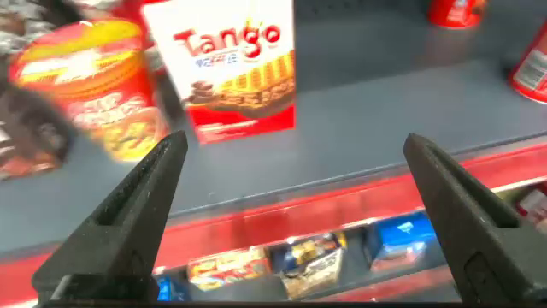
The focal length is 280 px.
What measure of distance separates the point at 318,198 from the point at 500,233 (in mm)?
168

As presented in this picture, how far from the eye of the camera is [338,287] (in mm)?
584

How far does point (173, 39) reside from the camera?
197mm

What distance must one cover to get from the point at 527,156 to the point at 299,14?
1.124 feet

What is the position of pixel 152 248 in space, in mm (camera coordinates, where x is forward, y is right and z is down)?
(90, -39, 30)

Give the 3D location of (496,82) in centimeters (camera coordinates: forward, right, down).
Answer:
(31.0, 25.3, -8.4)

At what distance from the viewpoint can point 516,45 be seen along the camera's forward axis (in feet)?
1.146

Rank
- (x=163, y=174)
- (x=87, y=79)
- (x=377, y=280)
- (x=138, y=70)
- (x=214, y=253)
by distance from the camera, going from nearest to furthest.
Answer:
1. (x=163, y=174)
2. (x=87, y=79)
3. (x=138, y=70)
4. (x=214, y=253)
5. (x=377, y=280)

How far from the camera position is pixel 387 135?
0.900 ft

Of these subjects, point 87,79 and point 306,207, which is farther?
point 306,207

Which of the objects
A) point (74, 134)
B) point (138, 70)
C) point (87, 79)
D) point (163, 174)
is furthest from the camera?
point (74, 134)

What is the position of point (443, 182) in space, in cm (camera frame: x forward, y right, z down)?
(9.4, 5.8, 0.9)

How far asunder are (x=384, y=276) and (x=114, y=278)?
0.636m

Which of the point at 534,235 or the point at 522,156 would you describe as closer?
the point at 534,235

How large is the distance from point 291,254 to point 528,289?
0.435 metres

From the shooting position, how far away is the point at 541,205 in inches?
23.01

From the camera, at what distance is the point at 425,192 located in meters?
0.106

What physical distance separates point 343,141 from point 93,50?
0.740 feet

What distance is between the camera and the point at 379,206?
0.253 meters

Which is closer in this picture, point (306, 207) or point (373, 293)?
point (306, 207)

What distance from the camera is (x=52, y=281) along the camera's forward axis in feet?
0.205

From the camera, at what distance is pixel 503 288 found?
0.224ft

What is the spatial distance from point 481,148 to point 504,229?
0.748ft
